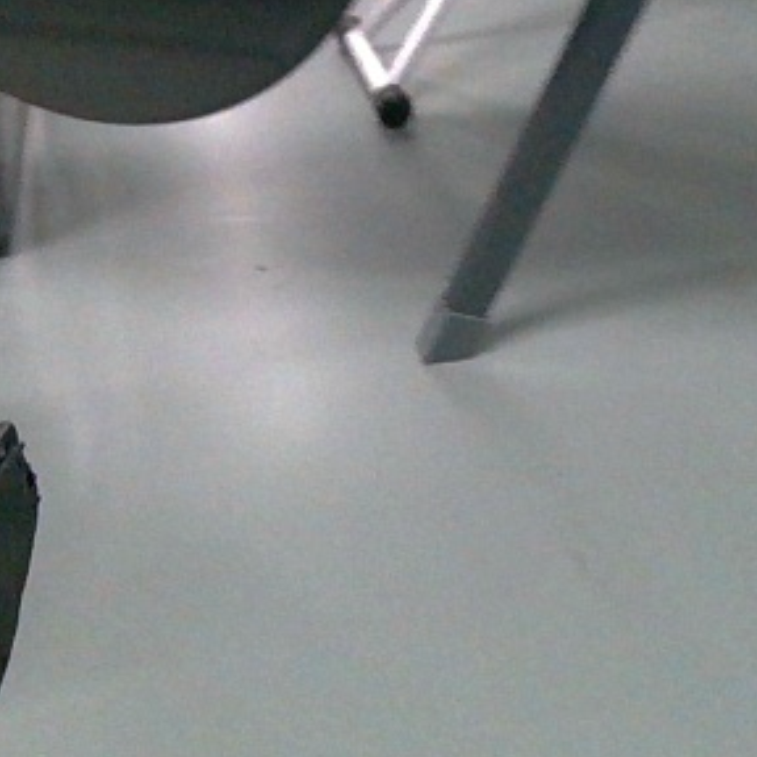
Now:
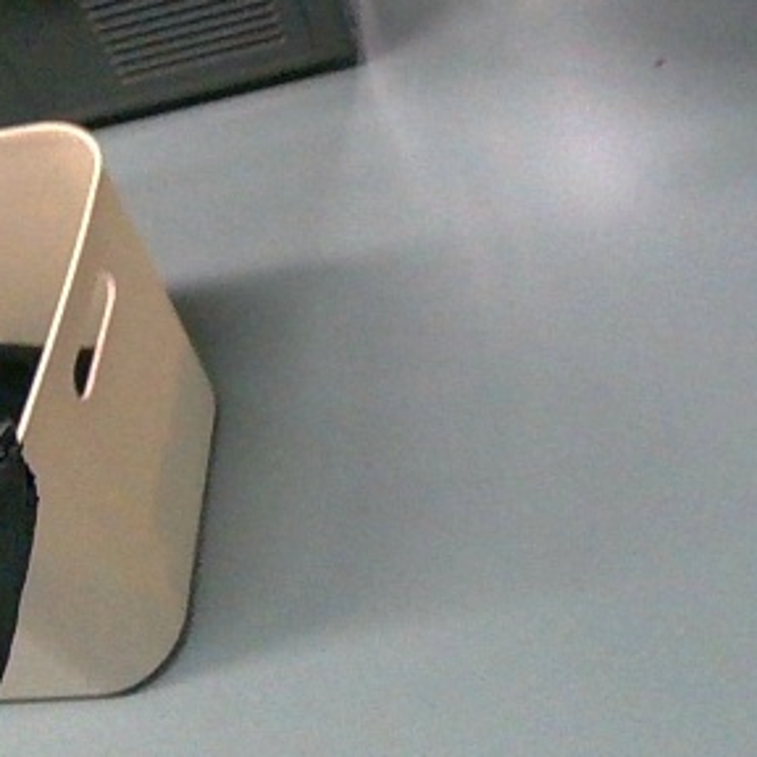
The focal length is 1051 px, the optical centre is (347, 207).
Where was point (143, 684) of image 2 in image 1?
out of view
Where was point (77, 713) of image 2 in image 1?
out of view
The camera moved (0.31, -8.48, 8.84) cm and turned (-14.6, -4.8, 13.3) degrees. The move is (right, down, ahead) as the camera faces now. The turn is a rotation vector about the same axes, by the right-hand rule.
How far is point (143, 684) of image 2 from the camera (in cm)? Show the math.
In image 1: out of view, so can't triangulate
Depth by eye ≈ 61.4 cm
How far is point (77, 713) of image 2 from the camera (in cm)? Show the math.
In image 1: out of view, so can't triangulate
Depth by eye ≈ 61.2 cm
